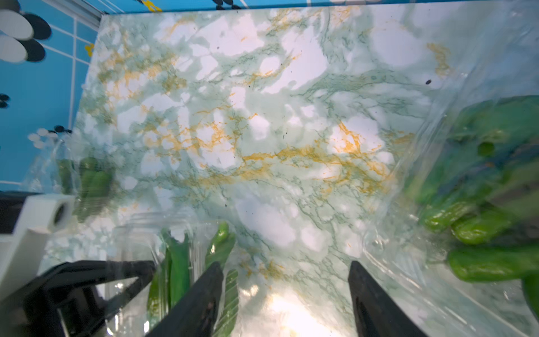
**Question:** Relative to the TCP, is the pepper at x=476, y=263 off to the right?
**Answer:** Yes.

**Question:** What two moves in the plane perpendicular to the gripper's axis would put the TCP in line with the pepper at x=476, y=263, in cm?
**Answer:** The gripper should go 13.0 centimeters to the right and 2.2 centimeters down.

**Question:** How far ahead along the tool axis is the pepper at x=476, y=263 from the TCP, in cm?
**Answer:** Around 2.2 centimeters to go.

